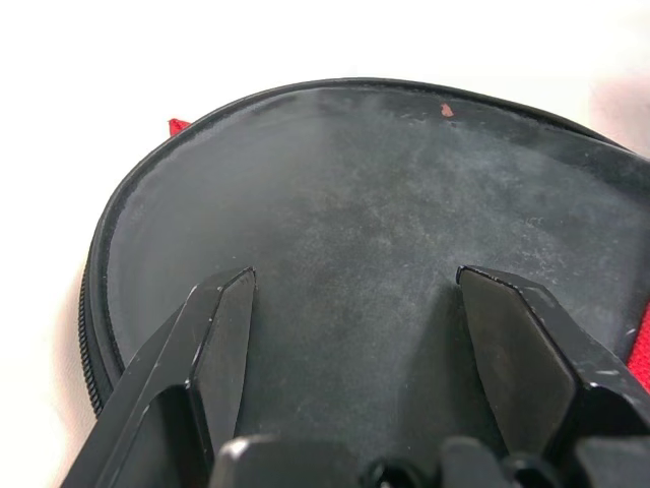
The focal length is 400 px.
How far away from the viewer does the surface at [482, 126] sit (metres)? Roughly is fine.
Answer: The surface at [482, 126] sits about 0.16 m away.
Quick one: depth of the surface at [465, 368] (metres)? Roughly is fine.
Answer: I'd estimate 0.10 m.
Which would the camera see as farther away: the surface at [172, 267] or the surface at [494, 356]?
Answer: The surface at [172, 267] is the more distant one.
From the camera, how far is the surface at [330, 392] (metres)? Roughly is fine.
Answer: The depth is 0.09 m.
Checking: how far is the surface at [293, 350] from my camera right now (metres)? Roughly is fine.
Answer: The surface at [293, 350] sits about 0.10 m away.
what is distance between the surface at [110, 367] and the surface at [494, 356]
Use metres. Roughly is fine.
Answer: Around 0.08 m.
